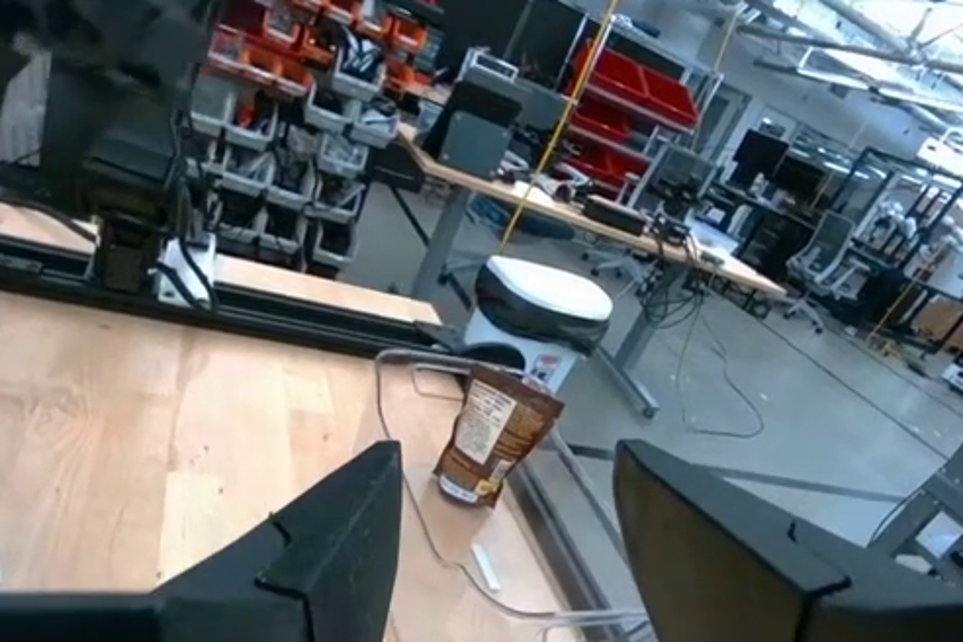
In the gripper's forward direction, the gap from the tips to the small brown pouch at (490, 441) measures 14.1 inches.
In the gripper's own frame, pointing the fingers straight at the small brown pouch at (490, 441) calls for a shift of 1.0 inches to the right and 7.4 inches down.
